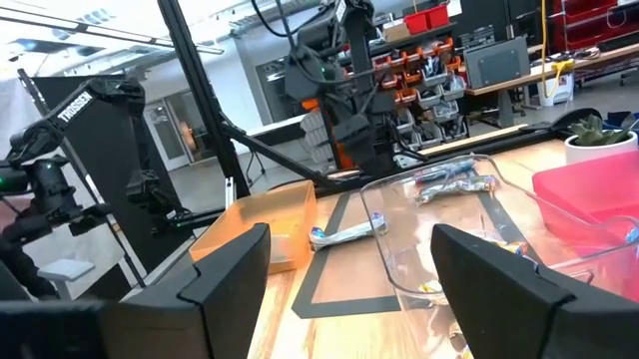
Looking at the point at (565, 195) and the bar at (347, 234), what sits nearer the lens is the point at (565, 195).
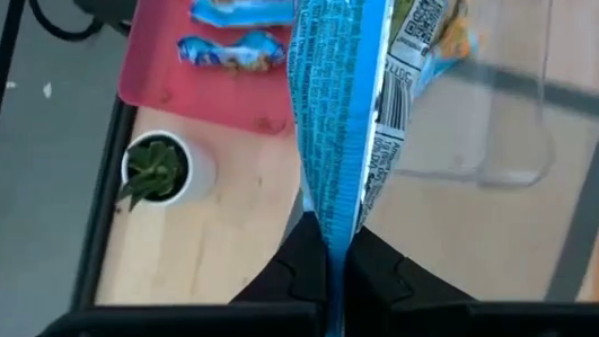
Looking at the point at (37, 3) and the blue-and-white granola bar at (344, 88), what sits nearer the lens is the blue-and-white granola bar at (344, 88).
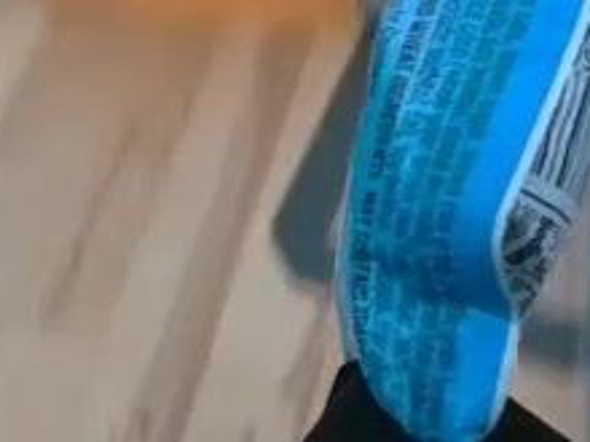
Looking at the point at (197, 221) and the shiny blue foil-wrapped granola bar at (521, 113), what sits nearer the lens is the shiny blue foil-wrapped granola bar at (521, 113).
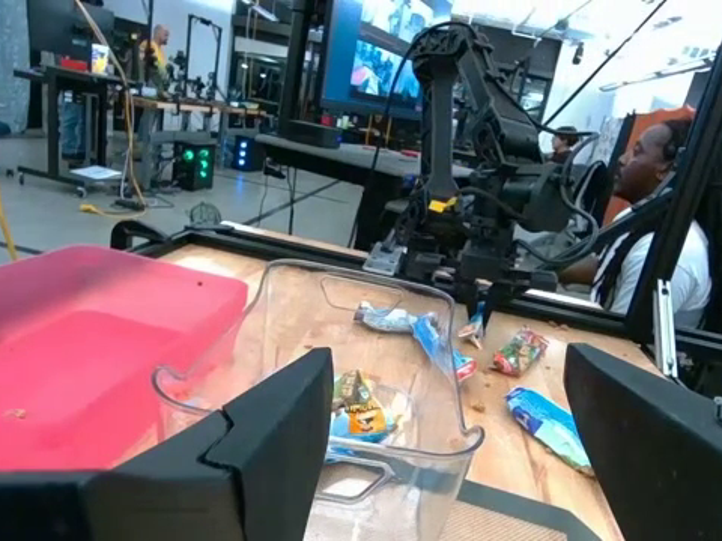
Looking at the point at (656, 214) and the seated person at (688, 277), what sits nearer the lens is the point at (656, 214).
